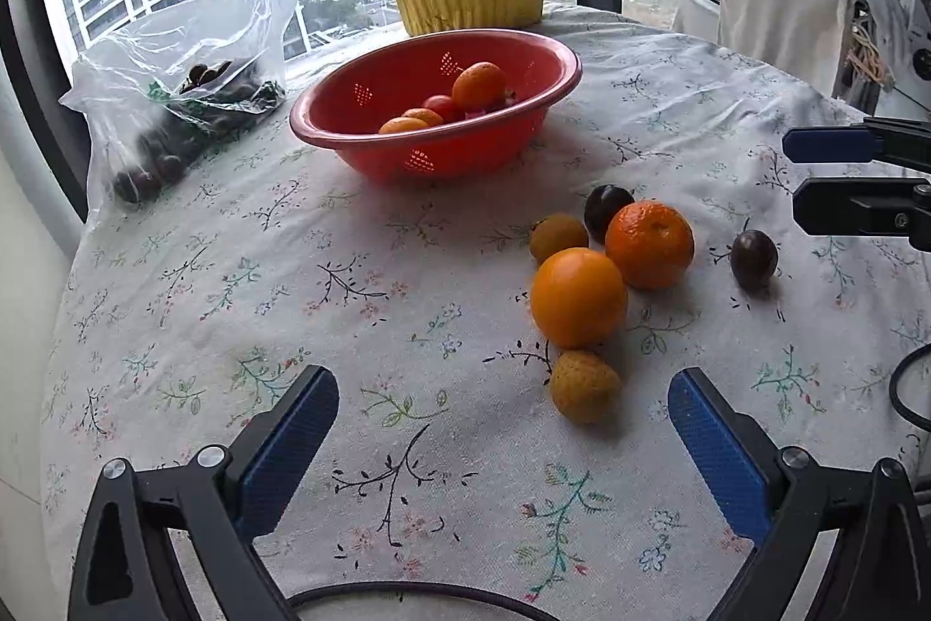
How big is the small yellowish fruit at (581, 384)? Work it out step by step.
Actual size ≈ 2.3 cm
Opposite edges: (559, 412), (602, 360)
Apparent size = sqrt((602 - 559)^2 + (412 - 360)^2) = 67 px
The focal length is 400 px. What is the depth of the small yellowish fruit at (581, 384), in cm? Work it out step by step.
Distance = focal length * actual size / apparent size = 400 * 2.3 / 67 = 13.7 cm
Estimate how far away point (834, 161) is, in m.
0.154
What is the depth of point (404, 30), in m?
0.542
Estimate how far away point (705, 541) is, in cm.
10.2
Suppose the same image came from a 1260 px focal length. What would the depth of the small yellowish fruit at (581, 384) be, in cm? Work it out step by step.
Distance = focal length * actual size / apparent size = 1260 * 2.3 / 67 = 43.3 cm
